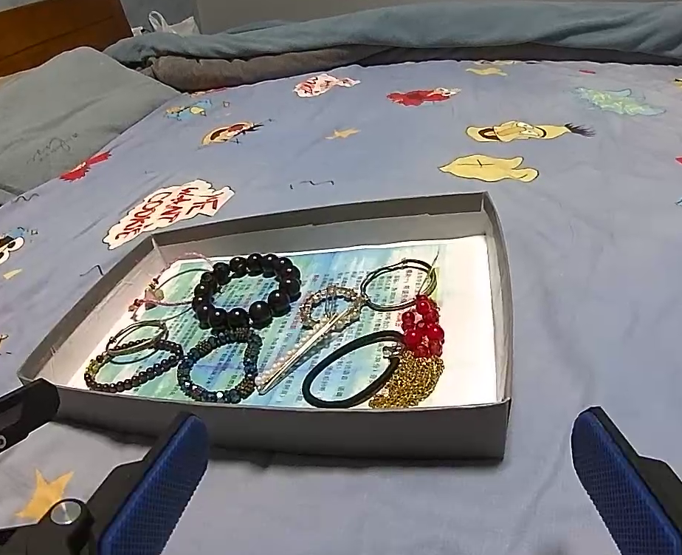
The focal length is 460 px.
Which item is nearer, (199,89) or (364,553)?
(364,553)

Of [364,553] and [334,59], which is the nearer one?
[364,553]

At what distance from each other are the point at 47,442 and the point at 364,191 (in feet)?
1.12

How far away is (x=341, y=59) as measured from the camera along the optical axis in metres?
1.11

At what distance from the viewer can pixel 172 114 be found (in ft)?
3.17

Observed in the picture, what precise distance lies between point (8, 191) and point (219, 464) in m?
0.85

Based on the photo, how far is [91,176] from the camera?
0.71m

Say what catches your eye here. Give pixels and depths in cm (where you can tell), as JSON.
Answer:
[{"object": "red beads", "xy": [423, 324], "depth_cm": 24.6}, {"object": "black hair tie", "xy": [351, 380]}, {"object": "Sesame Street bedspread", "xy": [650, 221], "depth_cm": 29.1}, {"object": "gold chain", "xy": [414, 380]}]

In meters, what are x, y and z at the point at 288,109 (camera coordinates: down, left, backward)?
(-0.322, 0.104, -0.829)

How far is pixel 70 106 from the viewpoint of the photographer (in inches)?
37.40

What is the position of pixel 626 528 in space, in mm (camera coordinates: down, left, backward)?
(49, -55, -66)

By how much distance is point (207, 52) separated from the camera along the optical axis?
1205 millimetres

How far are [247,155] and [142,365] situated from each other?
0.42m

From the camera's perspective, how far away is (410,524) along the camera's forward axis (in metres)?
0.15

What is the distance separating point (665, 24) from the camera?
78.5cm

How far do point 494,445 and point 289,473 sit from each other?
8.8 centimetres

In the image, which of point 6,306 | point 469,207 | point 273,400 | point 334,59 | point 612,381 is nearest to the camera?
point 612,381

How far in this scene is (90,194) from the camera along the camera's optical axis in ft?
2.07
